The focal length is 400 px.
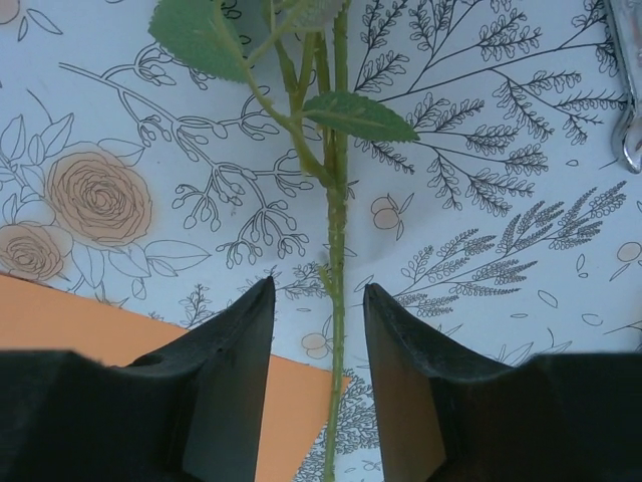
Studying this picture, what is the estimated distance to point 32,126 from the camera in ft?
0.441

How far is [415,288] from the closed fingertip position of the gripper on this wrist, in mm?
43

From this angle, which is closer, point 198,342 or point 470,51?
point 198,342

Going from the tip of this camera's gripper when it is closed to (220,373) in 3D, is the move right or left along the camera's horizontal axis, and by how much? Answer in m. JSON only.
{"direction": "left", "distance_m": 0.017}

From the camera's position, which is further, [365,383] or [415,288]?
[365,383]

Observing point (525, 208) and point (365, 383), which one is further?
point (365, 383)

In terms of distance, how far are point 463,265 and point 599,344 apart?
3.17 inches

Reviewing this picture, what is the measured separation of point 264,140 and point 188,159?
1.12 inches

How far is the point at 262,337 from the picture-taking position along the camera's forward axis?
11.5 centimetres

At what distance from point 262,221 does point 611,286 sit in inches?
5.80

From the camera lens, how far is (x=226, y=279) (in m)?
0.162

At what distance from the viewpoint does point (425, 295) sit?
0.166 m

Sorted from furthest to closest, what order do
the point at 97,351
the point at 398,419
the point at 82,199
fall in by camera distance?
1. the point at 97,351
2. the point at 82,199
3. the point at 398,419

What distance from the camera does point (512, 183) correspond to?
14.4 centimetres

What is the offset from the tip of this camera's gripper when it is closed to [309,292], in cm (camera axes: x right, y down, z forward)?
(-0.4, 0.3, 1.6)

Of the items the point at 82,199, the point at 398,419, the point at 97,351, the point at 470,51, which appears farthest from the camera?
the point at 97,351

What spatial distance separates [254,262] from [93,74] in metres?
0.085

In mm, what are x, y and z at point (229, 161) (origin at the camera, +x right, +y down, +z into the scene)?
(-33, -28, 140)

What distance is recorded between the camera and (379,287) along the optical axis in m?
0.136

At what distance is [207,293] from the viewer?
165mm

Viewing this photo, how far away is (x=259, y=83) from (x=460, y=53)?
66 mm

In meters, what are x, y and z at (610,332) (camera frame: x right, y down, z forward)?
(0.129, 0.042, 0.175)

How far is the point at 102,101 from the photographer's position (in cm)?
13.1

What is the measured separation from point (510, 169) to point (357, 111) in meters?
0.064

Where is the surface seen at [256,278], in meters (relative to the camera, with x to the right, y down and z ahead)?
(-0.027, 0.016, 0.162)

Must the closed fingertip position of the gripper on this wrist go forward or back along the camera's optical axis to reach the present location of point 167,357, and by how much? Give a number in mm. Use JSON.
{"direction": "back", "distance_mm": 73}

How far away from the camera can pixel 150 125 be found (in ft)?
0.442
